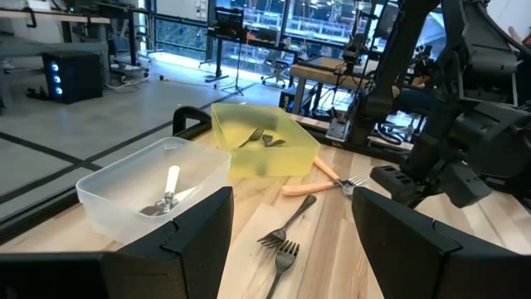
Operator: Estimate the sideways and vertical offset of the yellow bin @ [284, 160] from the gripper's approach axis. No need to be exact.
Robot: Move 0.02 meters to the right and 0.14 meters down.
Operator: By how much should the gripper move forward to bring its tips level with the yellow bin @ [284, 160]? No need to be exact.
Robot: 0.38 meters along the approach axis.
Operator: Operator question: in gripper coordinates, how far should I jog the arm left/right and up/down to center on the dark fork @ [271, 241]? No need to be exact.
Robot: To center the dark fork @ [271, 241] on the tool axis, the gripper moves 0.01 meters to the left and 0.18 meters down.
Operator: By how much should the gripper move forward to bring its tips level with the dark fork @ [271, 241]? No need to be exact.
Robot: 0.21 meters along the approach axis.
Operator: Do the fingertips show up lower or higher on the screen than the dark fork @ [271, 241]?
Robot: In the frame, the fingertips appear higher than the dark fork @ [271, 241].
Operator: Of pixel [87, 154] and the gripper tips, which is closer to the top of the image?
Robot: Pixel [87, 154] is nearer the top of the image than the gripper tips.
